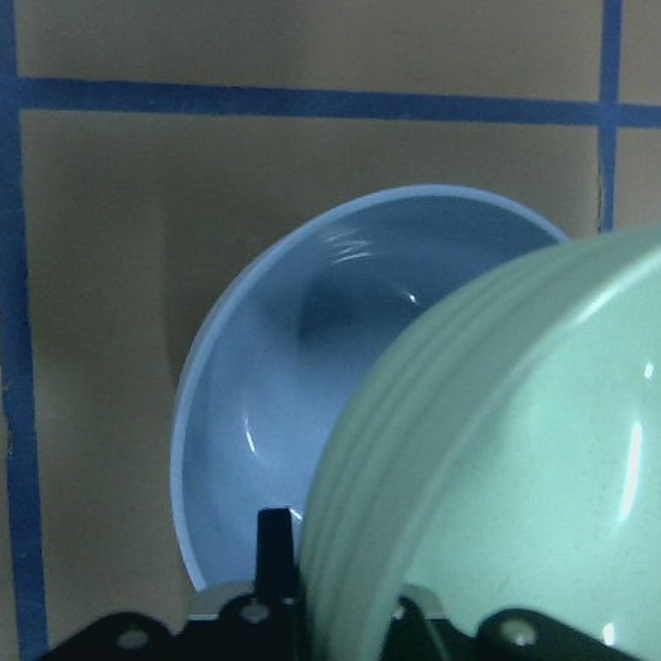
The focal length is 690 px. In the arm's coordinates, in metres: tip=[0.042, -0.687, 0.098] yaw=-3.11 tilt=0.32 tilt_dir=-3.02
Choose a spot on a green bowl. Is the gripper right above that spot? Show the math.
Green bowl: pixel (525, 455)
Where the gripper would land: (217, 459)
Offset right in the image ≈ 0.059 m
Offset up in the image ≈ 0.017 m
Image right, in the arm's axes = (cos(yaw), sin(yaw)) = (cos(-3.11), sin(-3.11)) = (-1.000, -0.032)
Image up, in the arm's axes = (-sin(yaw), cos(yaw)) = (0.032, -1.000)
Move = offset right × image right + offset up × image up = 0.059 × (-1.000, -0.032) + 0.017 × (0.032, -1.000) = (-0.058, -0.019) m
Target = tip + move = (0.042, -0.687) + (-0.058, -0.019) = (-0.016, -0.706) m
Distance to move = √((-0.058)² + (-0.019)²) = 0.061 m
Lined up (within 0.02 m)? 0.061 ≥ 0.02, so no
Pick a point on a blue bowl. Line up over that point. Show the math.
Blue bowl: pixel (283, 350)
Where the gripper would land: (217, 459)
Offset right in the image ≈ 0.027 m
Offset up in the image ≈ 0.034 m
Image right, in the arm's axes = (cos(yaw), sin(yaw)) = (cos(-3.11), sin(-3.11)) = (-1.000, -0.032)
Image up, in the arm's axes = (-sin(yaw), cos(yaw)) = (0.032, -1.000)
Move = offset right × image right + offset up × image up = 0.027 × (-1.000, -0.032) + 0.034 × (0.032, -1.000) = (-0.026, -0.035) m
Target = tip + move = (0.042, -0.687) + (-0.026, -0.035) = (0.016, -0.722) m
Distance to move = √((-0.026)² + (-0.035)²) = 0.044 m
Lined up before moving (within 0.02 m)? 0.044 ≥ 0.02, so no
